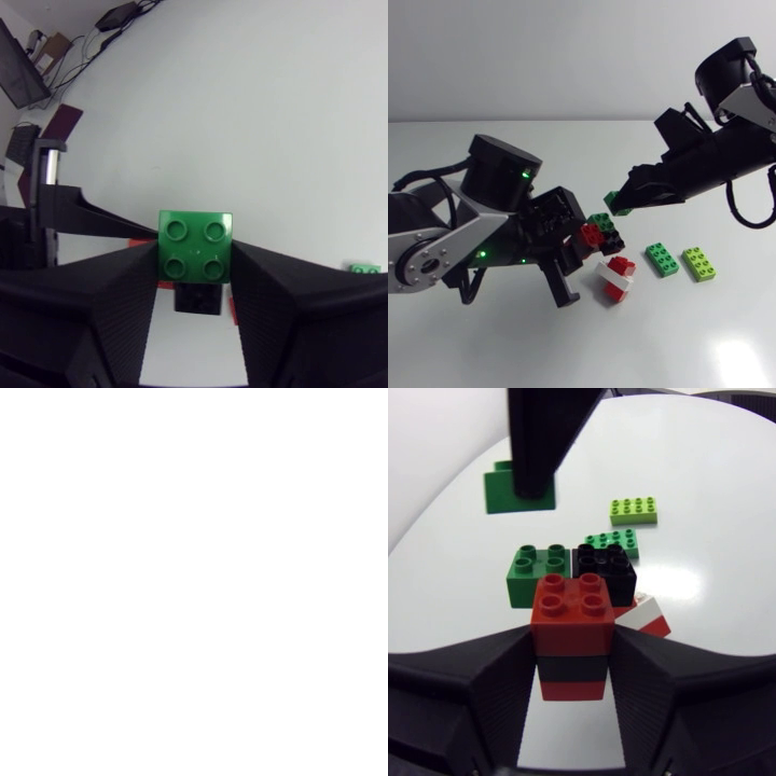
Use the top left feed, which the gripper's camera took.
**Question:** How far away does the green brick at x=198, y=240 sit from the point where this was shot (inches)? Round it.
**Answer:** Depth: 4in.

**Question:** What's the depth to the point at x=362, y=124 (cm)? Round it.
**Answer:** I'd estimate 25cm.

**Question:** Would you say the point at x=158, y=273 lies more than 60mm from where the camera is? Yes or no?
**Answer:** Yes.

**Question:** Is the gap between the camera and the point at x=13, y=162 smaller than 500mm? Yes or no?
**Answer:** No.

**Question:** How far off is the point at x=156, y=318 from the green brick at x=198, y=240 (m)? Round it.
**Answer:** I'd say 0.25m.

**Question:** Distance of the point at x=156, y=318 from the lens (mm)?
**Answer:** Close to 301mm.

